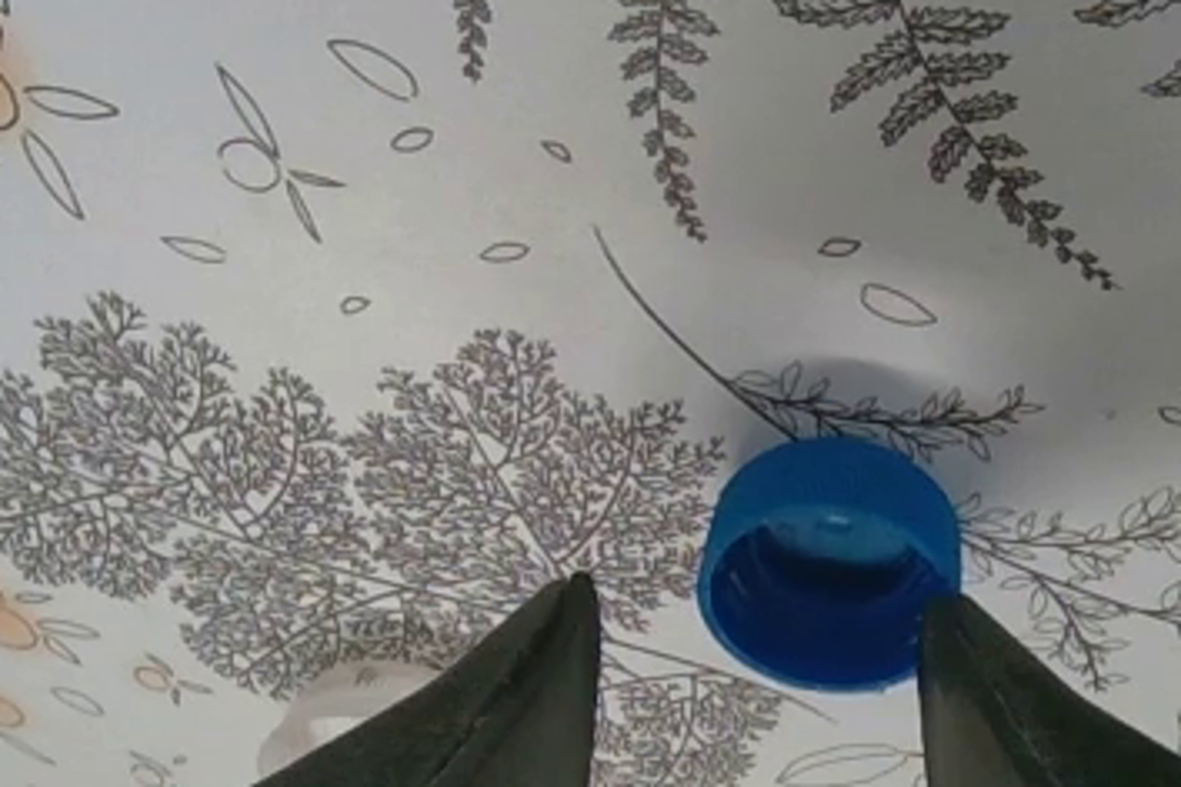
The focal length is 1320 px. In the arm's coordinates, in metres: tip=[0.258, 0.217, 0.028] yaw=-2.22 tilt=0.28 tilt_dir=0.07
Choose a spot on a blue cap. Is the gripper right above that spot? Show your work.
Blue cap: at (832, 558)
Spot straight below the gripper: (779, 529)
Error right in the image: about 0.006 m
Error up in the image: about -0.004 m
Image right, in the arm's axes = (cos(yaw), sin(yaw)) = (cos(-2.22), sin(-2.22)) = (-0.605, -0.797)
Image up, in the arm's axes = (-sin(yaw), cos(yaw)) = (0.797, -0.605)
Move = error right * image right + error up * image up = 0.006 * (-0.605, -0.797) + (-0.004) * (0.797, -0.605) = (-0.007, -0.002) m
New position = tip + move = (0.258, 0.217) + (-0.007, -0.002) = (0.251, 0.215) m
Distance to move = sqrt((-0.007)^2 + (-0.002)^2) = 0.007 m
Lined up (within 0.02 m)? 0.007 < 0.02, so yes
